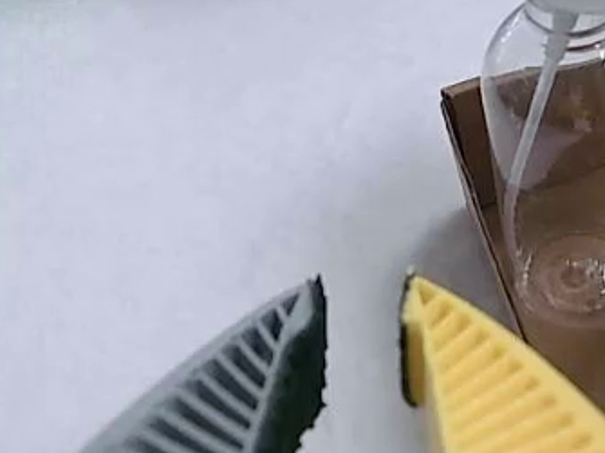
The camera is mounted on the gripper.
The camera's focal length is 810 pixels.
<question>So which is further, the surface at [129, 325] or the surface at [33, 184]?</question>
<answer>the surface at [33, 184]</answer>
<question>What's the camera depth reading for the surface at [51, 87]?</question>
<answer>359 mm</answer>
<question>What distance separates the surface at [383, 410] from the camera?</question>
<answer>227 mm</answer>
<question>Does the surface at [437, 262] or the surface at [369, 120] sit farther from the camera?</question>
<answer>the surface at [369, 120]</answer>
